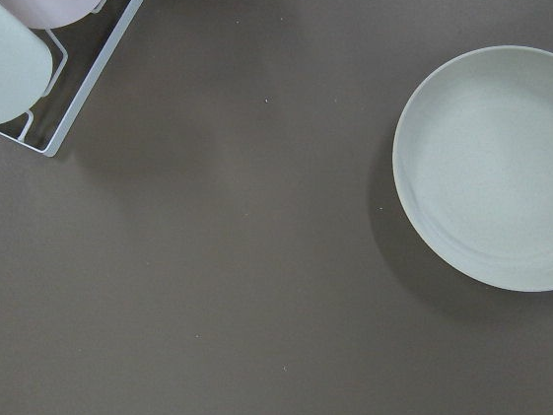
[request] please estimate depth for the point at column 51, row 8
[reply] 308 mm
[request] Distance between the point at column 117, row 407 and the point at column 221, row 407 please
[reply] 81 mm
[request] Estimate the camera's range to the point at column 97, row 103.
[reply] 400 mm
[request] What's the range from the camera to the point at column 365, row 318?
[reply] 368 mm
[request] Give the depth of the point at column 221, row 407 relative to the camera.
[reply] 358 mm
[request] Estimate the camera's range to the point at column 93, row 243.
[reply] 380 mm
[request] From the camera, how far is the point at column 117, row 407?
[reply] 359 mm
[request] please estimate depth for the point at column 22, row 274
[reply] 376 mm
